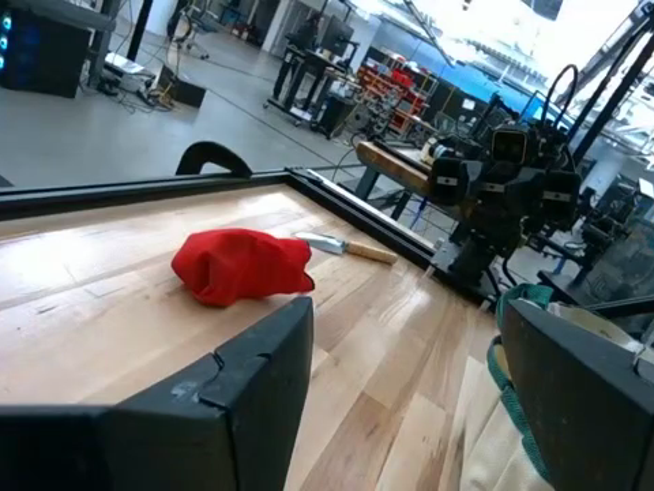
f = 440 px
**Question:** If the arm drove the camera straight at either of the red glove or the wooden handle at the same speed, which would leave more time to stop before impact?
**Answer:** the wooden handle

**Question:** If you cropped inward from the left edge of this photo, which would be cut off first, the red glove or the wooden handle?
**Answer:** the red glove

**Question:** A list sorted from nearest to farthest from the camera puts the red glove before the wooden-handled trowel. Is that order wrong or correct?
**Answer:** correct

**Question:** In standard image pixel coordinates, would the check x(the red glove) > x(the wooden handle) pass?
**Answer:** no

